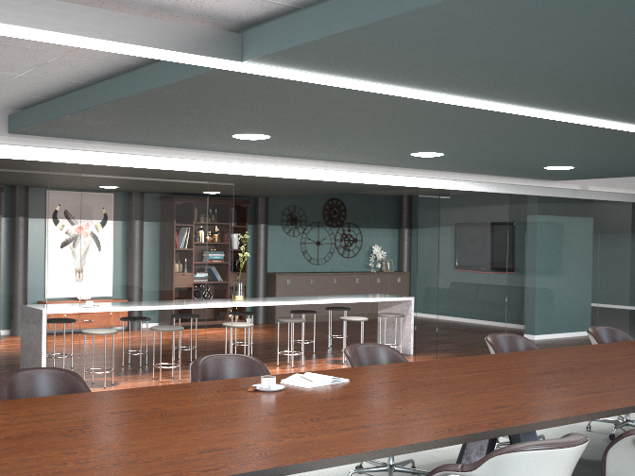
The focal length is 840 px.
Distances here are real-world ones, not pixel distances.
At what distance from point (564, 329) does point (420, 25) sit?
7.23 m

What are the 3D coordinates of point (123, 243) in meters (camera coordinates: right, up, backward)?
(-1.42, -0.04, -6.07)

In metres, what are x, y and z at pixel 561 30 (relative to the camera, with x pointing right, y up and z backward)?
(0.76, 0.65, -2.66)

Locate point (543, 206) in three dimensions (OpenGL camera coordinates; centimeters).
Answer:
(239, 33, -899)

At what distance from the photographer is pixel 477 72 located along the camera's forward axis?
10.9 ft

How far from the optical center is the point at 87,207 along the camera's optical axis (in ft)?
19.4

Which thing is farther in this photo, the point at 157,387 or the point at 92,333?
the point at 92,333

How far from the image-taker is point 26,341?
5646 mm

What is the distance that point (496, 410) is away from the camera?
333cm

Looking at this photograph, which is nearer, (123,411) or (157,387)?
(123,411)

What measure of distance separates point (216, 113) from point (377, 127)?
1.01 m

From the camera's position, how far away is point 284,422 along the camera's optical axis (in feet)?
9.86

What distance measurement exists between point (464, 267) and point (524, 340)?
2618mm

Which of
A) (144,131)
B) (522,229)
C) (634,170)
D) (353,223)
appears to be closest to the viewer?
(144,131)

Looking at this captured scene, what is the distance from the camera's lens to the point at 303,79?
3420 mm

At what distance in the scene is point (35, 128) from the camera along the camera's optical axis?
5.19 meters

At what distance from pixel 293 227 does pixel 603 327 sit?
8313 millimetres

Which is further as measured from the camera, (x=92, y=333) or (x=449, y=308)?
(x=449, y=308)

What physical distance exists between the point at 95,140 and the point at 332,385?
2.87 meters

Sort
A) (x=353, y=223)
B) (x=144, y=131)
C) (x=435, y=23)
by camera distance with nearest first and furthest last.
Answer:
(x=435, y=23) → (x=144, y=131) → (x=353, y=223)

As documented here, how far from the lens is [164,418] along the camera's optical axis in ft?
9.89

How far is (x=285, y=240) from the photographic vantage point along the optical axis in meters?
14.1

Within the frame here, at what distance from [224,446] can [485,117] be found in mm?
2555
